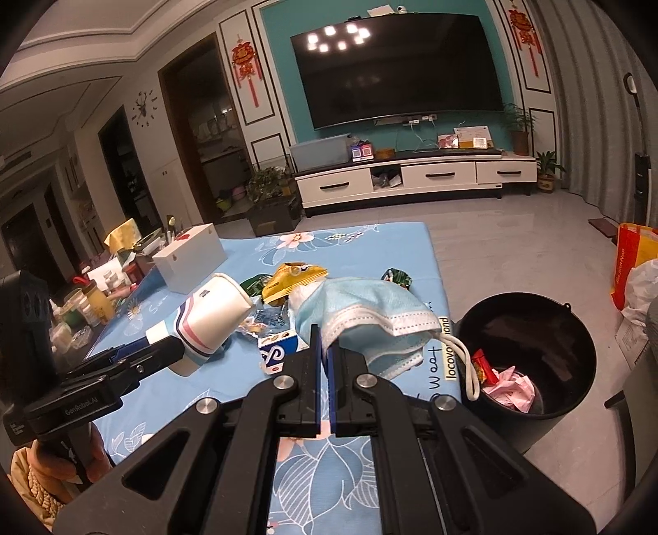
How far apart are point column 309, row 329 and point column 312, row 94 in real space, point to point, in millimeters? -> about 2199 mm
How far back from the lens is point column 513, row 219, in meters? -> about 1.320 m
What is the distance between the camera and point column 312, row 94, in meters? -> about 1.758 m
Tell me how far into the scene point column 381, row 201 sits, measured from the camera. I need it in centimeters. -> about 193.6 cm
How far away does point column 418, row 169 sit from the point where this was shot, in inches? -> about 67.2 in
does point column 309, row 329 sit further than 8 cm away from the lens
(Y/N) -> Y
